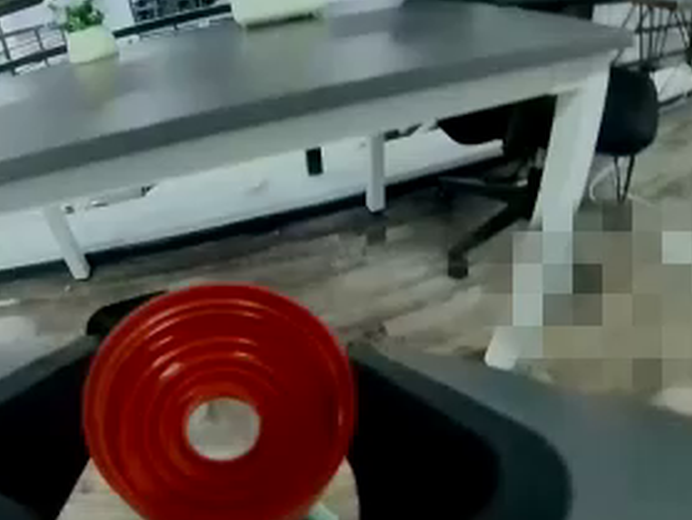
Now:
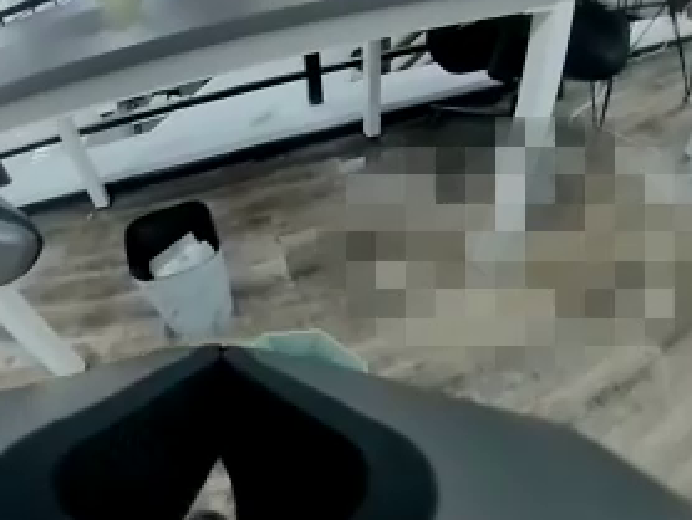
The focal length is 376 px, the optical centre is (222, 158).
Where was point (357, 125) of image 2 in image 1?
[359, 198]
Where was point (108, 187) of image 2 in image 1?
[88, 258]
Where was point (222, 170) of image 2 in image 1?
[212, 245]
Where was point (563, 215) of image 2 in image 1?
[582, 305]
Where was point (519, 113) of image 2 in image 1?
[541, 197]
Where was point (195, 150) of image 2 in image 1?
[184, 222]
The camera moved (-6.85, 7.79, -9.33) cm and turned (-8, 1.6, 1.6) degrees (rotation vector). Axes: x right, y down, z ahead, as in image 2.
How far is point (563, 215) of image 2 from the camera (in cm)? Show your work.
Same point in image 1: (582, 305)
Lens distortion: too large to triangulate
Estimated depth ≈ 88.8 cm
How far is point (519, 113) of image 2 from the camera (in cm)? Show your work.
Same point in image 1: (541, 197)
Lens distortion: too large to triangulate
Estimated depth ≈ 62.1 cm
